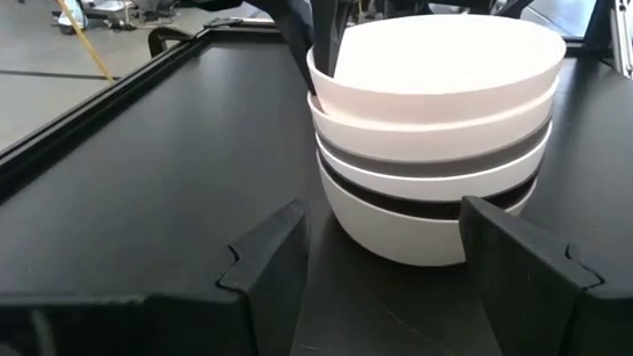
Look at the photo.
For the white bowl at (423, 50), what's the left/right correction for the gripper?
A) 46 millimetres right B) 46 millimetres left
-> A
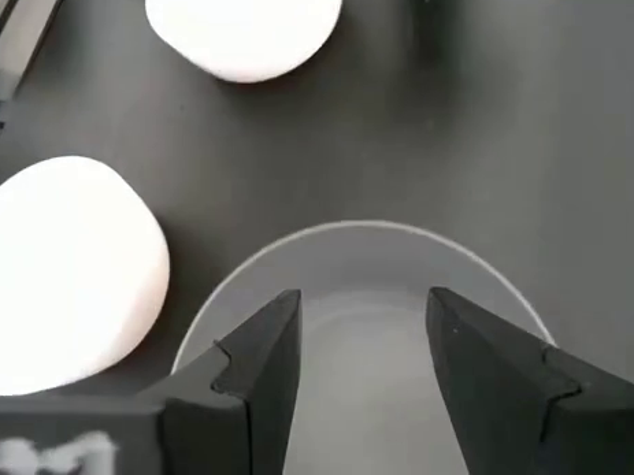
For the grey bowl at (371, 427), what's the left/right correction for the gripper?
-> 16 millimetres right
